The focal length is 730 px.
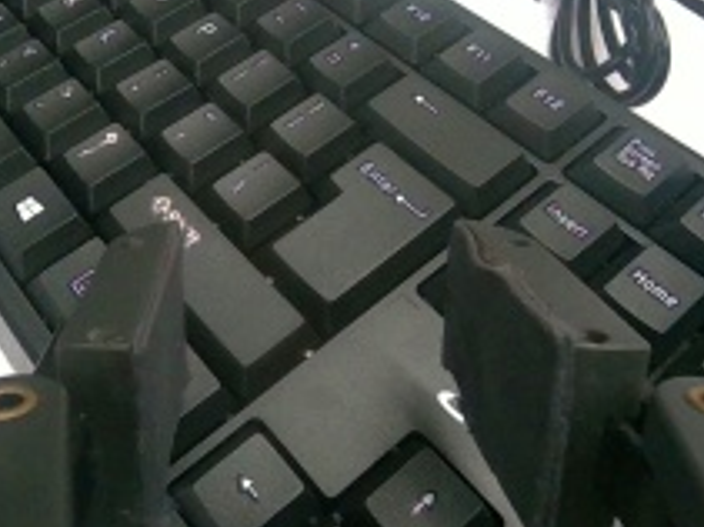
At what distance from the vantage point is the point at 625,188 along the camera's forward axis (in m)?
0.147

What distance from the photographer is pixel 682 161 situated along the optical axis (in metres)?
0.150

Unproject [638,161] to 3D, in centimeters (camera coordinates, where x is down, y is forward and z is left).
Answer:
(-2.0, 15.0, -5.5)

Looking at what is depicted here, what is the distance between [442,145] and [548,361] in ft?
0.268

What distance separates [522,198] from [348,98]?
42 millimetres

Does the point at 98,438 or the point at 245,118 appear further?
the point at 245,118

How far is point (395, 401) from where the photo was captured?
4.96 inches

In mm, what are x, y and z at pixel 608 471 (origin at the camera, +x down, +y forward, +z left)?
(21, 77, -25)

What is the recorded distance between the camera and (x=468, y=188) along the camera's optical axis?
0.476 feet

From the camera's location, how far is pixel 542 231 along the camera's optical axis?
0.459 feet

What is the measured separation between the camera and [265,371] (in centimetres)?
12.7

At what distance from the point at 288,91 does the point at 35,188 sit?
58 mm

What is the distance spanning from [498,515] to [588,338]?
0.052 meters

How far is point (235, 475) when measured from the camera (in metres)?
0.115

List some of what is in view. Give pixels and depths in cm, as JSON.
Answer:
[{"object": "Enter key", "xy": [372, 231], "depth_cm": 13.9}]

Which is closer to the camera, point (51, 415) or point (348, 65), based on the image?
point (51, 415)

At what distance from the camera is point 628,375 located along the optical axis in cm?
7.5
